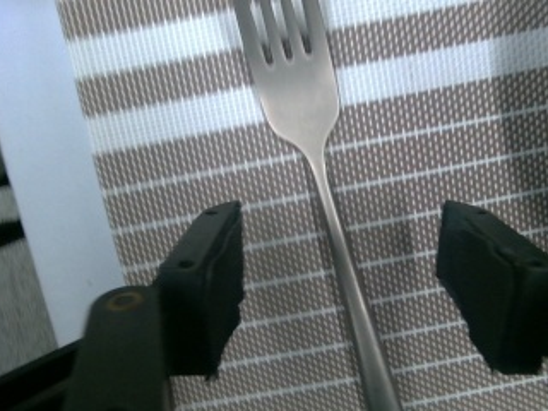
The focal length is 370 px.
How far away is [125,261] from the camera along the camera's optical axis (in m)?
0.125

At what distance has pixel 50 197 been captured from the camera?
12.3cm

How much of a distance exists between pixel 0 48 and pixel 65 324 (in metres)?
0.088

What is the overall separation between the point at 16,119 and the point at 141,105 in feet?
0.127

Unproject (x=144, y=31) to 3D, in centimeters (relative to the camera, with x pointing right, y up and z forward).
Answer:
(-3.8, 5.1, 11.3)

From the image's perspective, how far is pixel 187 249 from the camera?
7.3cm

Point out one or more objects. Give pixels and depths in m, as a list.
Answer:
- fork (322, 172): 0.115 m

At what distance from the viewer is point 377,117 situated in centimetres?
11.2

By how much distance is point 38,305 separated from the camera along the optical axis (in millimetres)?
831

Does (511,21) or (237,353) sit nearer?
(511,21)

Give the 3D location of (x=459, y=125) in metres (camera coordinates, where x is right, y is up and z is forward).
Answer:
(0.057, 0.025, 0.110)

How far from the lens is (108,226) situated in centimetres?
12.4

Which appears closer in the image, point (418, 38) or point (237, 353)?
point (418, 38)

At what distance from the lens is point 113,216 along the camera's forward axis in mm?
123

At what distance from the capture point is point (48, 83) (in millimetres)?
118

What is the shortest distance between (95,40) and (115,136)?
28 mm

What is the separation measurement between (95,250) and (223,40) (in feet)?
0.255
